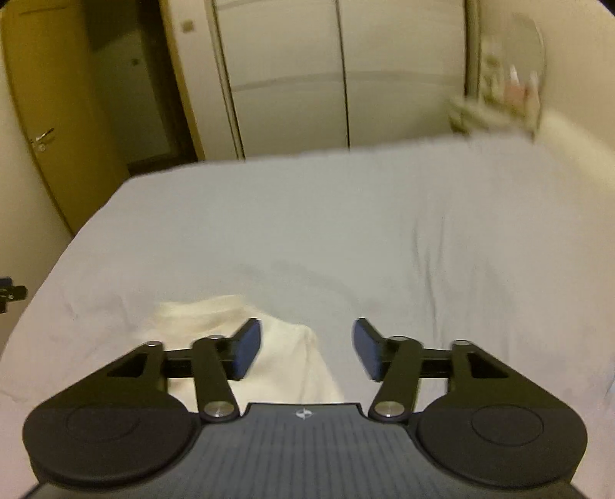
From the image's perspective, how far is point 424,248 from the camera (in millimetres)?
596

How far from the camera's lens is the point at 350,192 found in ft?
2.537

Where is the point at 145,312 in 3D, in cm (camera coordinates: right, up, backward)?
(-37.0, -10.8, -56.2)

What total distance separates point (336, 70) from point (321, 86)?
155 mm

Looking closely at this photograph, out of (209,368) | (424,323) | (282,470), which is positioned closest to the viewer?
(282,470)

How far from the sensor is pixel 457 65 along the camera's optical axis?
1.506 metres

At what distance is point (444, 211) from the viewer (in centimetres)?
65.4

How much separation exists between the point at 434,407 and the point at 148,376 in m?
0.075

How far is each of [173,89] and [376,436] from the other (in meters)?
2.985

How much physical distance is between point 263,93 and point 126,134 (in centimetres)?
181.1

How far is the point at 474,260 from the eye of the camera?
53.4cm

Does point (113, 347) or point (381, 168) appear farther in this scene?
point (381, 168)

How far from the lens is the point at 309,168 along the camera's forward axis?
0.891m

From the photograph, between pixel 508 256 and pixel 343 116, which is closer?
pixel 508 256

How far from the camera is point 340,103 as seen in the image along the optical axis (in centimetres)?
175.1

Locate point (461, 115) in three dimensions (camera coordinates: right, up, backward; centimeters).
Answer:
(94.8, 93.4, -141.9)

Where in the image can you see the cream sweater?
(269, 357)

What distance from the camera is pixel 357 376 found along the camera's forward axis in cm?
44.5
